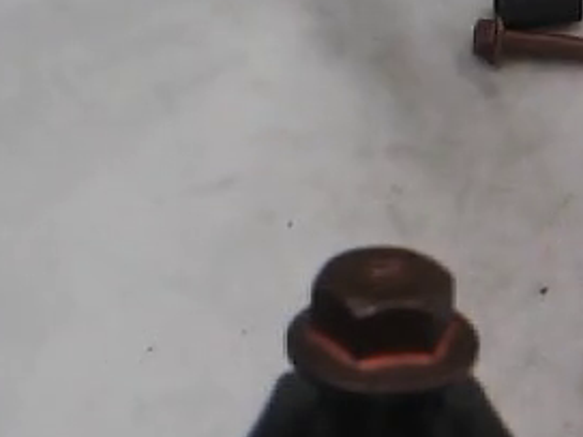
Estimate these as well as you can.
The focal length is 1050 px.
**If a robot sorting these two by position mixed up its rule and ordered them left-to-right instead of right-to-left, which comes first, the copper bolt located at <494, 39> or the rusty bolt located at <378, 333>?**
the rusty bolt

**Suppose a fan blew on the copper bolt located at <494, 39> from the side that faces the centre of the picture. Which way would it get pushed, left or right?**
right

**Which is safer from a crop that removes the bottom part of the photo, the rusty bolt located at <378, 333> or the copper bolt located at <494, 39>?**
the copper bolt

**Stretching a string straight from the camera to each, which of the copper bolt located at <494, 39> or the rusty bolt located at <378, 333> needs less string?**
the rusty bolt

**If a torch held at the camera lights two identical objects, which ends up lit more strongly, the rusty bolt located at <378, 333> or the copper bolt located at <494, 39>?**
the rusty bolt

